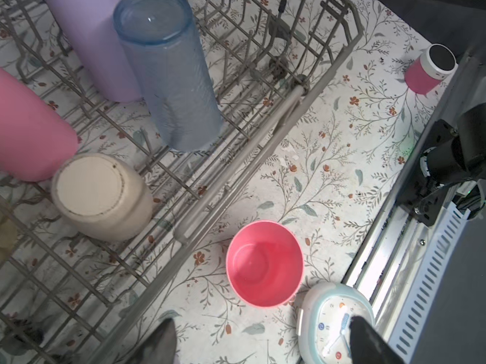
Would swinging the camera right bring the tall translucent blue cup at (154, 18) closer to the middle of the image? Format: JSON
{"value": "no"}
If I tell someone standing where the camera is to look right of the tall translucent blue cup at (154, 18) to find the pink cup at (263, 256), is that correct advice? Format: JSON
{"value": "yes"}
With y pointing up, when moving the mouse from the tall translucent blue cup at (154, 18) to the beige cup at (102, 197), is the vertical offset positive or negative? Format: JSON
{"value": "negative"}
Suppose the picture is rotated 270 degrees counterclockwise. Is the dish rack at (12, 343) then in the top or bottom half? Format: JSON
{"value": "top"}
Sliding the beige cup at (102, 197) straight sideways out of the frame, which way is the longer trip, right or left? Format: JSON
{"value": "right"}
